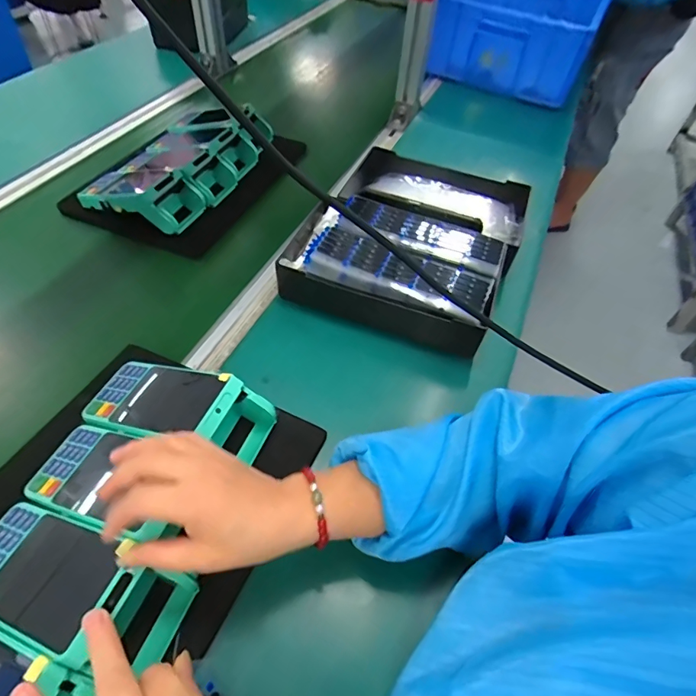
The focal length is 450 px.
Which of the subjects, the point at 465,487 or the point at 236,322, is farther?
the point at 236,322

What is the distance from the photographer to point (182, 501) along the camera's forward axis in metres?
0.281

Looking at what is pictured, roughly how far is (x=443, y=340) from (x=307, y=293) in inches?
6.73

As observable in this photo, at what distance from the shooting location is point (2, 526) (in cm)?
35.5

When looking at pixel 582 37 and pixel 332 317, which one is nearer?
pixel 332 317

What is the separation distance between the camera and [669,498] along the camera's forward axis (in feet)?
0.685

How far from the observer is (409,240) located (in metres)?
0.532

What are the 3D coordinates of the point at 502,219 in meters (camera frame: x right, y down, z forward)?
(0.227, -0.189, 0.660)

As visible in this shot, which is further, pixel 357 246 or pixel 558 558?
pixel 357 246

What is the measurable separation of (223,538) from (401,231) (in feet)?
1.312

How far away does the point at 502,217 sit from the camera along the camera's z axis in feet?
2.167

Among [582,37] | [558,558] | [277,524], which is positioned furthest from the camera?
[582,37]

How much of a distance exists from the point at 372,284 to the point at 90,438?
314 mm

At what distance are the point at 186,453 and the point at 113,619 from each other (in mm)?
111

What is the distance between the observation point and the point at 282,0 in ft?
4.454

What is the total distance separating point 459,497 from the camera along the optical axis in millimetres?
330

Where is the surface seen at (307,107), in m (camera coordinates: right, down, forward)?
(-0.161, -0.952, 1.775)

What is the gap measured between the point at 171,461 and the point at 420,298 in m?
0.301

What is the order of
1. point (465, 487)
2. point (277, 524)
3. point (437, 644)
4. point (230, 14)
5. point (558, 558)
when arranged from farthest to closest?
point (230, 14), point (465, 487), point (277, 524), point (437, 644), point (558, 558)

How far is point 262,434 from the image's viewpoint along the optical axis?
17.01 inches

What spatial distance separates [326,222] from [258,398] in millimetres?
281

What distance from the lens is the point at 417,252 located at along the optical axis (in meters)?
0.524

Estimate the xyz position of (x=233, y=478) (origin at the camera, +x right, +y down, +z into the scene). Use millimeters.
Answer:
(-76, 87, 300)
